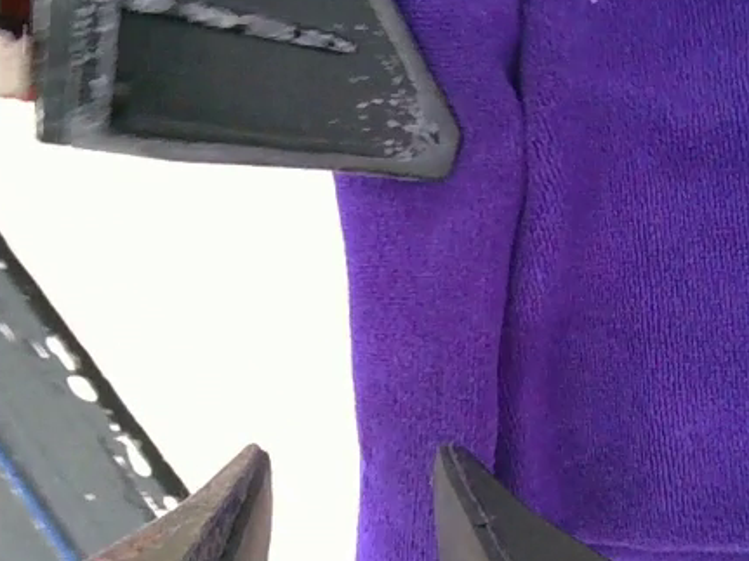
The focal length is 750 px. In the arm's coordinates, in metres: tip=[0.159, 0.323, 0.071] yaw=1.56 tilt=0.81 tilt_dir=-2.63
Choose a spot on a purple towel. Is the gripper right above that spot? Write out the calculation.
Purple towel: pixel (737, 297)
Going straight down, the gripper lands at: (413, 424)
Error right in the image ≈ 0.065 m
Error up in the image ≈ 0.031 m
Image right, in the arm's axes = (cos(yaw), sin(yaw)) = (cos(1.56), sin(1.56)) = (0.011, 1.000)
Image up, in the arm's axes = (-sin(yaw), cos(yaw)) = (-1.000, 0.011)
Move = error right × image right + error up × image up = 0.065 × (0.011, 1.000) + 0.031 × (-1.000, 0.011) = (-0.030, 0.065) m
New position = tip + move = (0.159, 0.323) + (-0.030, 0.065) = (0.129, 0.388) m
Length of the move = √((-0.030)² + 0.065²) = 0.072 m
Lined up (within 0.02 m)? 0.072 ≥ 0.02, so no
